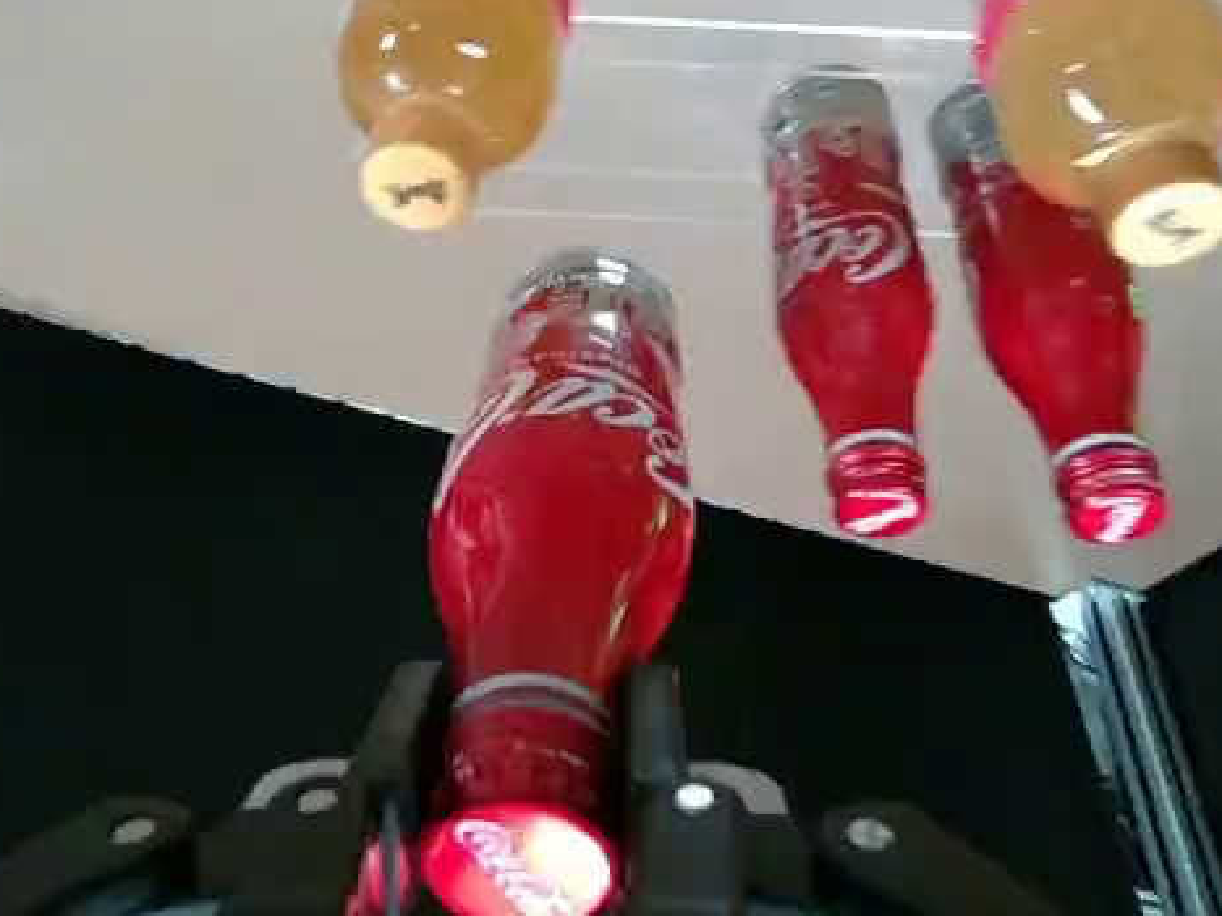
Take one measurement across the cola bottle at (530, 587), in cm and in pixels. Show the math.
Real size ≈ 4.1 cm
Opposite edges: (433, 564), (667, 620)
Apparent size = √((667 − 433)² + (620 − 564)²) = 241 px
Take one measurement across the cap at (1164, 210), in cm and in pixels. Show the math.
Real size ≈ 3.3 cm
Opposite edges: (1138, 144), (1184, 261)
Apparent size = √((1184 − 1138)² + (261 − 144)²) = 126 px
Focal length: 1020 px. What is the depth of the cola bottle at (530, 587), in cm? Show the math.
Depth = focal length × real size / apparent size = 1020 × 4.1 / 241 = 17.4 cm
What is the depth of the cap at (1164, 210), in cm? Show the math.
Depth = focal length × real size / apparent size = 1020 × 3.3 / 126 = 26.7 cm
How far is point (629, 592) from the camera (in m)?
0.162
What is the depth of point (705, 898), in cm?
8.6
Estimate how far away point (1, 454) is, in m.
0.730
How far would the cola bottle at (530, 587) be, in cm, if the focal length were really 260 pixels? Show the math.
Depth = focal length × real size / apparent size = 260 × 4.1 / 241 = 4.4 cm
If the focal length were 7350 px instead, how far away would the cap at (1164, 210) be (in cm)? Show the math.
Depth = focal length × real size / apparent size = 7350 × 3.3 / 126 = 192.5 cm
